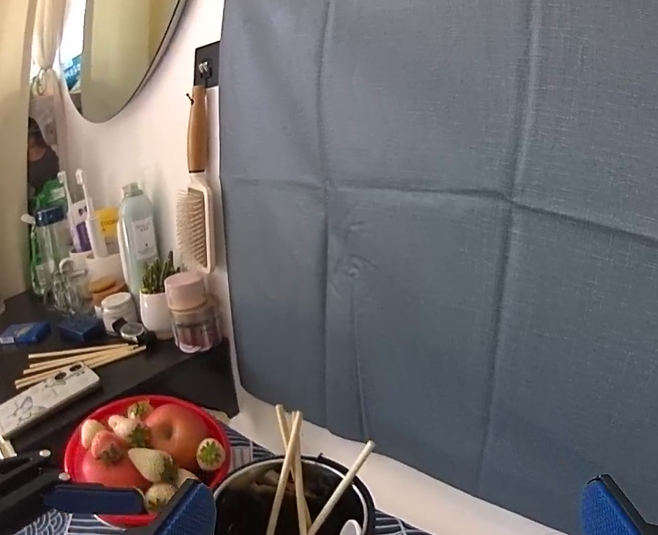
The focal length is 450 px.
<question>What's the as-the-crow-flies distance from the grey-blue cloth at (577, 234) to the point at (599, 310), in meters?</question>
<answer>It comes to 0.060 m.</answer>
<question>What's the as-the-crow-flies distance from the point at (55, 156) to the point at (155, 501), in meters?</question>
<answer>It comes to 0.946 m.</answer>
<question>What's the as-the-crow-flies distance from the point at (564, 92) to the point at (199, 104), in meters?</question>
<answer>It comes to 0.436 m.</answer>
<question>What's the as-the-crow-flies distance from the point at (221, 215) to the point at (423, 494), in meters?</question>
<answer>It comes to 0.424 m.</answer>
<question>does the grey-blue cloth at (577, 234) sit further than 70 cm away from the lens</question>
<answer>No.</answer>
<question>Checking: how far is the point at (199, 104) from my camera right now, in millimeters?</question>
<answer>The camera is 547 mm from the point at (199, 104).</answer>
